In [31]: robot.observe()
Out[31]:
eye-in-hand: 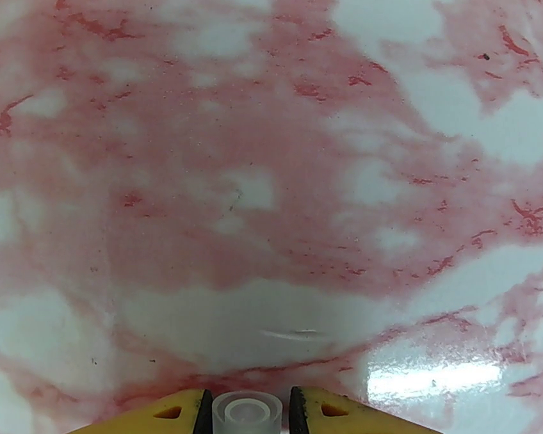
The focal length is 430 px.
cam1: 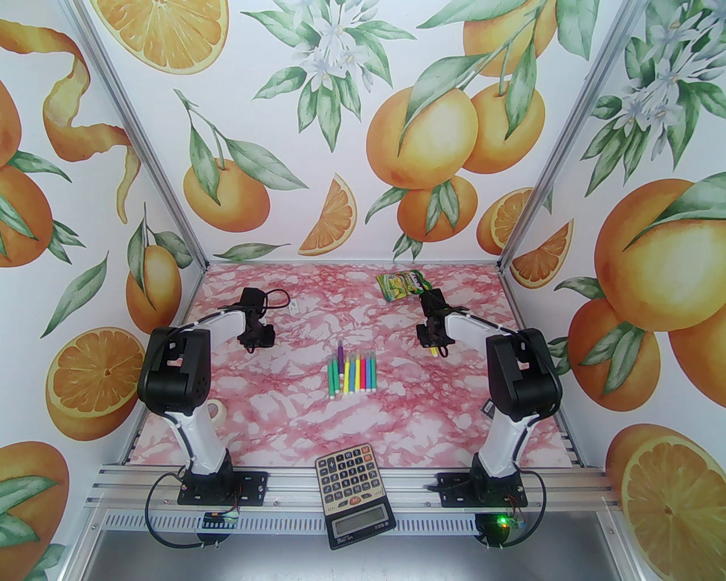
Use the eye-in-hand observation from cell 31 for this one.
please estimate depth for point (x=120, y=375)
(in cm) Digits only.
9.2
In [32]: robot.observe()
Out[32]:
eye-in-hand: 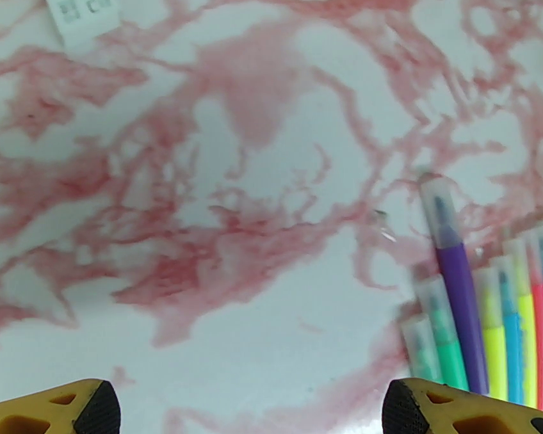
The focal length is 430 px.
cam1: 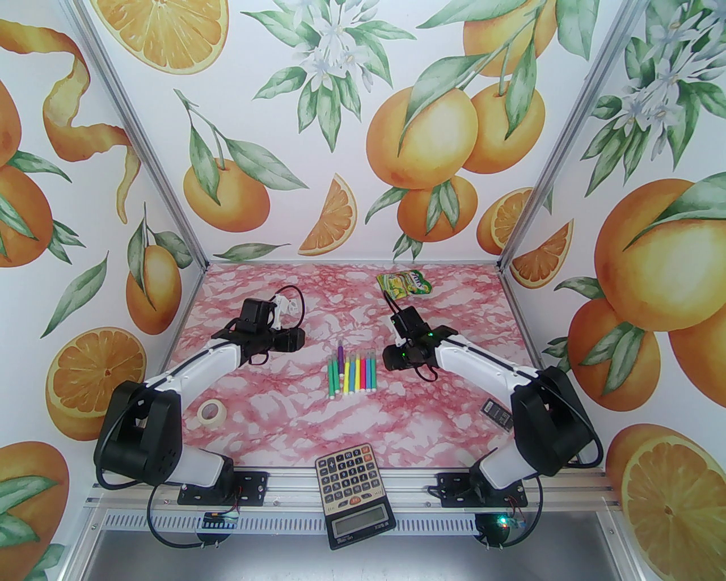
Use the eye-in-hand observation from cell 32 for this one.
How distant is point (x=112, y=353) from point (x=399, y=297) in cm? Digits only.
13.9
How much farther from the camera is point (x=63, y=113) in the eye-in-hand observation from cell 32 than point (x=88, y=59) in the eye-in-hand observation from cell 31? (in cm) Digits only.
9.5
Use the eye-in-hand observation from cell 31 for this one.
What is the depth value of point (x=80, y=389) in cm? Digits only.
9.2
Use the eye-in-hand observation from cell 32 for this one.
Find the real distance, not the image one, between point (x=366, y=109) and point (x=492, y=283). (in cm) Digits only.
12.2
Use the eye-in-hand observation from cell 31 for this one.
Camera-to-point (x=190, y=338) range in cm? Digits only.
9.0
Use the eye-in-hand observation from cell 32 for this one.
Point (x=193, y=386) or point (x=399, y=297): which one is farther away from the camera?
point (x=399, y=297)
